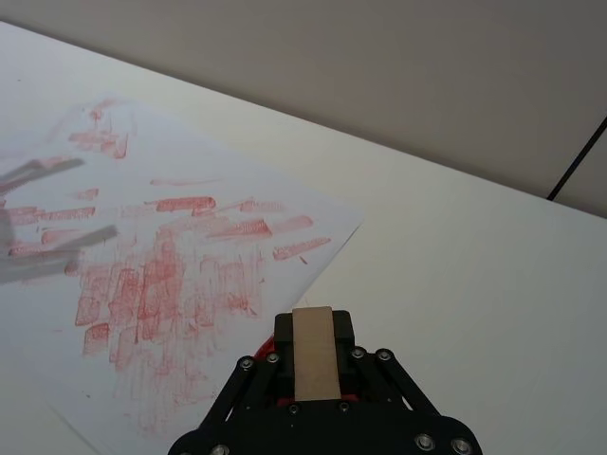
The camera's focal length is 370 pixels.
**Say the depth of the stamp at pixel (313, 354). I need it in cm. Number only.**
14.6

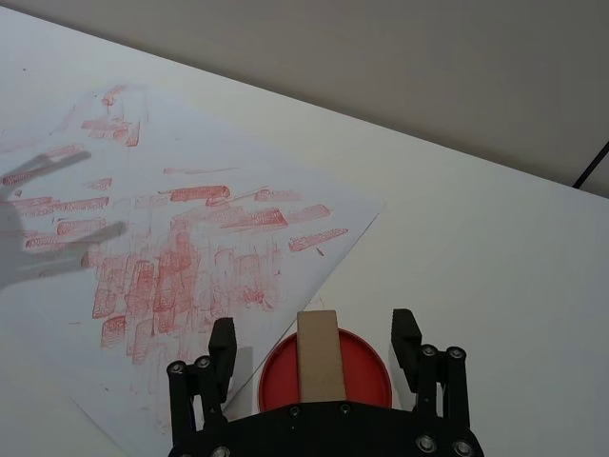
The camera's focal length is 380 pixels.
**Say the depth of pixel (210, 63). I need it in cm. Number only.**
39.6

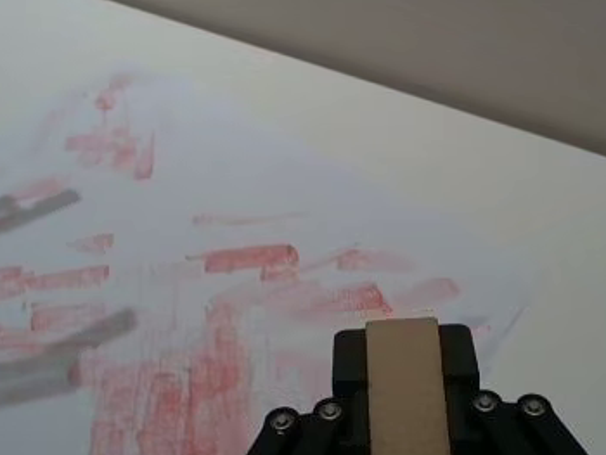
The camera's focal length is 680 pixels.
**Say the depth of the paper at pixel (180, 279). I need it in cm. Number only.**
32.3

